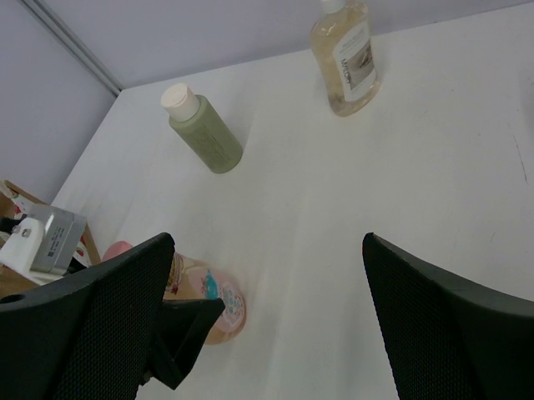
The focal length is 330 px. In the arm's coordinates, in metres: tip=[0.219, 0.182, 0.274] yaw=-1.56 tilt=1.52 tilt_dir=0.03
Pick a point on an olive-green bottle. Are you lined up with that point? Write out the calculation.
Olive-green bottle: at (195, 121)
Where the gripper would land if lowered vertically: (373, 347)
Offset right in the picture: about -0.178 m
Offset up in the picture: about 0.301 m
Picture right, in the arm's axes = (cos(yaw), sin(yaw)) = (cos(-1.56), sin(-1.56)) = (0.011, -1.000)
Picture up, in the arm's axes = (-sin(yaw), cos(yaw)) = (1.000, 0.011)
Move = offset right * picture right + offset up * picture up = -0.178 * (0.011, -1.000) + 0.301 * (1.000, 0.011) = (0.299, 0.181) m
Goal = tip + move = (0.219, 0.182) + (0.299, 0.181) = (0.518, 0.363) m
Distance to move = sqrt(0.299^2 + 0.181^2) = 0.350 m
Lined up (within 0.02 m)? 0.350 >= 0.02, so no
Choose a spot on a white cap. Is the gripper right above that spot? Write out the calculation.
White cap: at (180, 102)
Where the gripper would land if lowered vertically: (373, 347)
Offset right in the picture: about -0.181 m
Offset up in the picture: about 0.307 m
Picture right, in the arm's axes = (cos(yaw), sin(yaw)) = (cos(-1.56), sin(-1.56)) = (0.011, -1.000)
Picture up, in the arm's axes = (-sin(yaw), cos(yaw)) = (1.000, 0.011)
Move = offset right * picture right + offset up * picture up = -0.181 * (0.011, -1.000) + 0.307 * (1.000, 0.011) = (0.305, 0.184) m
Goal = tip + move = (0.219, 0.182) + (0.305, 0.184) = (0.524, 0.366) m
Distance to move = sqrt(0.305^2 + 0.184^2) = 0.356 m
Lined up (within 0.02 m)? 0.356 >= 0.02, so no
